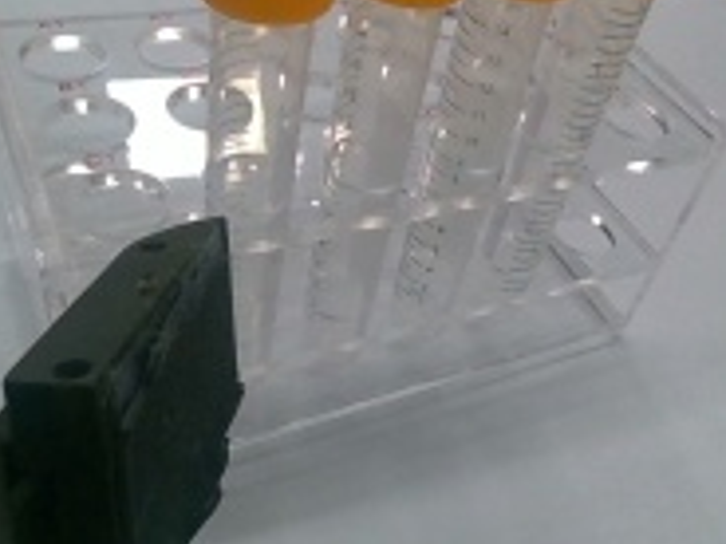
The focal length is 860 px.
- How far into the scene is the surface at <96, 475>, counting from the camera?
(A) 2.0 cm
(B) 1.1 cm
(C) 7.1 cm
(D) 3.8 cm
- (C)
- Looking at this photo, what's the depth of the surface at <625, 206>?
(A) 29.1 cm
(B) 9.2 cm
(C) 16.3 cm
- (A)
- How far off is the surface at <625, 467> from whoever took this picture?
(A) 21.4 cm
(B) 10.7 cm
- (A)
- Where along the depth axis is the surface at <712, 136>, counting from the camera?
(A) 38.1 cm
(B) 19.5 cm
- (B)
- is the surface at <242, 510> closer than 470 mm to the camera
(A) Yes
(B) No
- (A)
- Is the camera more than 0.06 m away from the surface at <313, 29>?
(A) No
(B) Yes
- (B)
